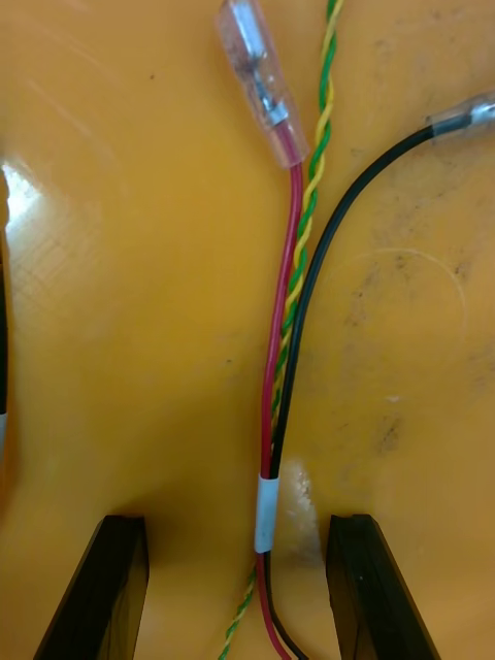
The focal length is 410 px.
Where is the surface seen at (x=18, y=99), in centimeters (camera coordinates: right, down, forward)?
(-3.5, -3.7, 6.4)

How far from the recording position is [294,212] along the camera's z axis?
0.07 m

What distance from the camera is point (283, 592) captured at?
10.8 centimetres

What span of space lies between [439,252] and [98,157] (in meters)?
0.06

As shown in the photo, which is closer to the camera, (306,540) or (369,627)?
(369,627)

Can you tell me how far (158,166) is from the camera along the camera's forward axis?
6.8 centimetres

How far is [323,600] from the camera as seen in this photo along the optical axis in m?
0.11

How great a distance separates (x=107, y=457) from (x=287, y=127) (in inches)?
2.98

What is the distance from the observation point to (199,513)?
0.10 meters

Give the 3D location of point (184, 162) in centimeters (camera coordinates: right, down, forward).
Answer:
(-0.9, -2.8, 6.8)

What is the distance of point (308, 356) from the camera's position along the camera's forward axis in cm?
8.1

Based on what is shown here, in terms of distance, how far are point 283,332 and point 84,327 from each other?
39mm

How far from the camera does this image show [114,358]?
8.1 centimetres

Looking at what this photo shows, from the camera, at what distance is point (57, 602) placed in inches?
4.31

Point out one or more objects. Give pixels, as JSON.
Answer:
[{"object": "cables", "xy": [276, 392]}]

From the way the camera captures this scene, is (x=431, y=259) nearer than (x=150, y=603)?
Yes

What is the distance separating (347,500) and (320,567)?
0.93 inches

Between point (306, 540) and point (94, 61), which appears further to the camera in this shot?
point (306, 540)
